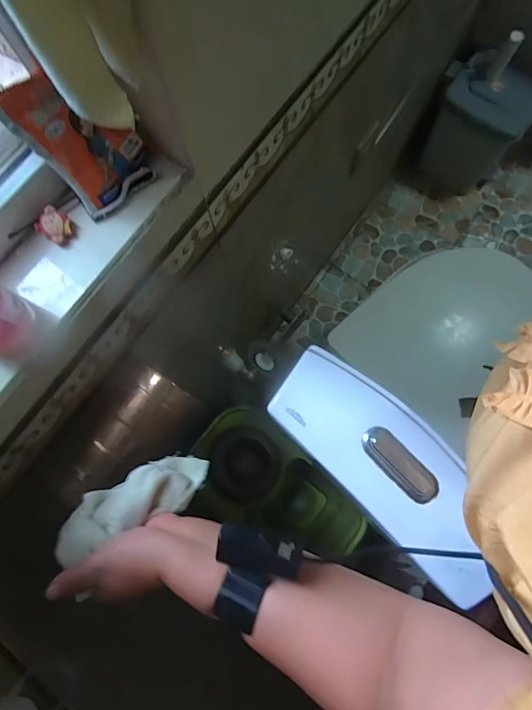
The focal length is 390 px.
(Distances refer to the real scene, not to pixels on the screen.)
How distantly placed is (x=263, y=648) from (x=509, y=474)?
0.241 meters

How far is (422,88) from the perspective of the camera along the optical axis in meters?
1.157

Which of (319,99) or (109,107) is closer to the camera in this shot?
(109,107)

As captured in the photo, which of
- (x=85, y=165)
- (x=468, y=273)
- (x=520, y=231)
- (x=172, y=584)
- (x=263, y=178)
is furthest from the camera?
(x=520, y=231)

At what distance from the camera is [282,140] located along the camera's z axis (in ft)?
1.834

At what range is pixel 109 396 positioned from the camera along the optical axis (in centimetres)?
60.6

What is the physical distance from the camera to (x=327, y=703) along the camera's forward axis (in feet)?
0.979

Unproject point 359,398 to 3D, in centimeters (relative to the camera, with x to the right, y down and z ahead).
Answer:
(12.1, 5.7, 51.1)

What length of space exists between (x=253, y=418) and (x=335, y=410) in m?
0.564

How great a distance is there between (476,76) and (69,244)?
135.2cm

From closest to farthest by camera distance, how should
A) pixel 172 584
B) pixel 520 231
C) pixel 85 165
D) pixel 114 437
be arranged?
1. pixel 172 584
2. pixel 85 165
3. pixel 114 437
4. pixel 520 231

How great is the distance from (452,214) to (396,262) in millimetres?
293

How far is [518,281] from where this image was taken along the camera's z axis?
0.907 m

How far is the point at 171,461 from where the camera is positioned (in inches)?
17.27

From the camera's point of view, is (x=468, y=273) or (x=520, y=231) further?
(x=520, y=231)

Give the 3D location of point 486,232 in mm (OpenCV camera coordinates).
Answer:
(808, -449, 1441)

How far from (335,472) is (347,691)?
8.85 inches

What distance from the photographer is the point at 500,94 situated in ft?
3.918

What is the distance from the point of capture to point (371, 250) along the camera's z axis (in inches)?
56.66

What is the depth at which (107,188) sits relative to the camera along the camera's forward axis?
16.03 inches

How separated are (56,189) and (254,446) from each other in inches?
33.41

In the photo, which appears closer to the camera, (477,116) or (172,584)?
(172,584)

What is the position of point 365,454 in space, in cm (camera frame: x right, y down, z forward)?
(12.6, 12.5, 49.7)
